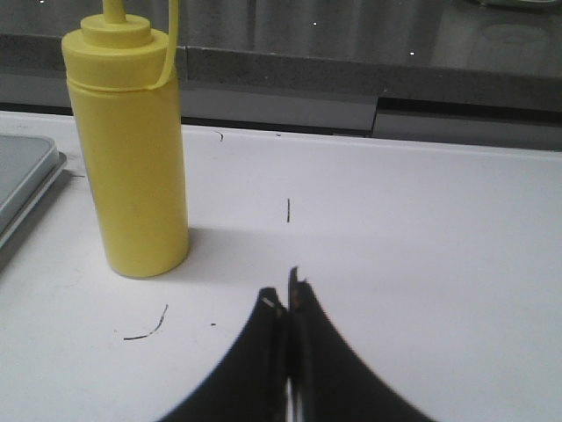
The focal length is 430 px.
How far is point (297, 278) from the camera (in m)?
0.322
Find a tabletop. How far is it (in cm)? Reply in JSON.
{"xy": [145, 326], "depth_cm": 28.2}
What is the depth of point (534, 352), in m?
0.286
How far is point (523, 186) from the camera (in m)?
0.464
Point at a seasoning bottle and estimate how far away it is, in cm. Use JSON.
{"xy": [132, 149], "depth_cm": 25.6}
